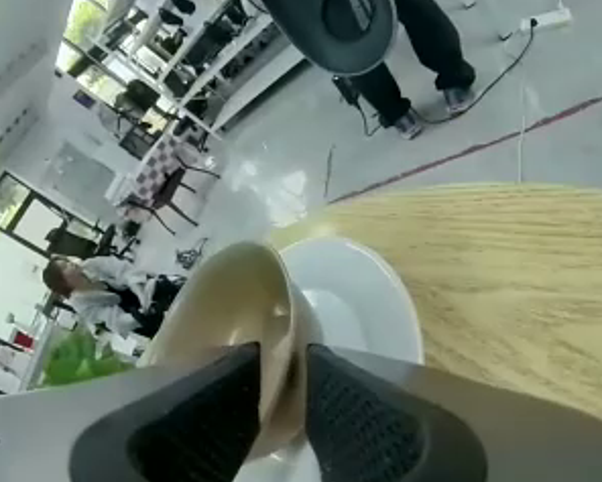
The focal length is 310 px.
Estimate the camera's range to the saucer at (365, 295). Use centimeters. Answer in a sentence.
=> The distance from the camera to the saucer at (365, 295) is 14.5 centimeters.
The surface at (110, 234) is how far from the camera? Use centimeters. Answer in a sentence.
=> Looking through the camera, the surface at (110, 234) is about 360.3 centimeters away.
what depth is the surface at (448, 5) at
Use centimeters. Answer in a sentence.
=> The camera is separated from the surface at (448, 5) by 143.3 centimeters.
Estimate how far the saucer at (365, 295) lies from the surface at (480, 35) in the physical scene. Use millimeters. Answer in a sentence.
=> A straight line from the surface at (480, 35) to the saucer at (365, 295) would be 1647 millimeters long.
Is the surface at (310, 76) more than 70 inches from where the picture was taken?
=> yes
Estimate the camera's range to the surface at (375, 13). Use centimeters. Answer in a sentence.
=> The surface at (375, 13) appears at a camera distance of 71.0 centimeters.
